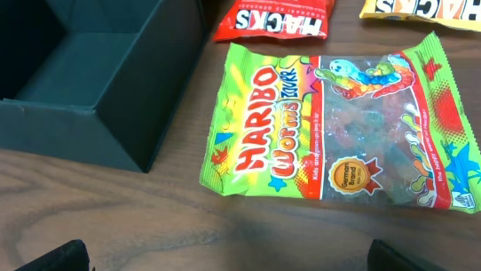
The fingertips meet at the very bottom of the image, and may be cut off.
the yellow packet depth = 248 mm.
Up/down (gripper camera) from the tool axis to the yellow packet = Up.
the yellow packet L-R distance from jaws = Right: 211 mm.
